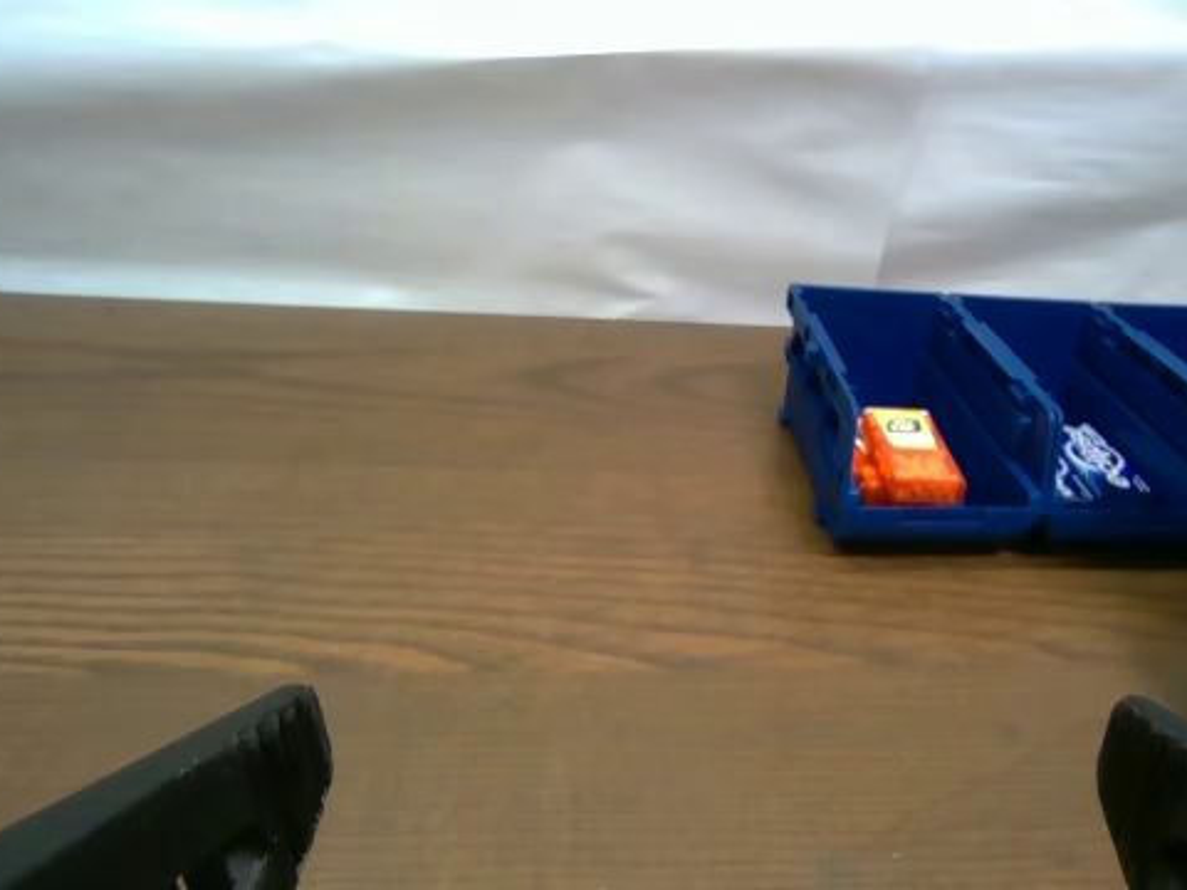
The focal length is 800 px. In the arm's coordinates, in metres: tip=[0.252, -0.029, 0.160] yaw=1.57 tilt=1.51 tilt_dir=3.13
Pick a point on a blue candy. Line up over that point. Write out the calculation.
Blue candy: pixel (1091, 458)
Going straight down, the gripper lands: below the image
Gap right in the image ≈ 0.208 m
Gap up in the image ≈ 0.319 m
Image right, in the arm's axes = (cos(yaw), sin(yaw)) = (cos(1.57), sin(1.57)) = (0.001, 1.000)
Image up, in the arm's axes = (-sin(yaw), cos(yaw)) = (-1.000, 0.001)
Move = gap right · image right + gap up · image up = 0.208 · (0.001, 1.000) + 0.319 · (-1.000, 0.001) = (-0.319, 0.208) m
Goal = tip + move = (0.252, -0.029) + (-0.319, 0.208) = (-0.067, 0.179) m
Length of the move = √((-0.319)² + 0.208²) = 0.381 m
Lined up before moving (within 0.02 m)? 0.381 ≥ 0.02, so no
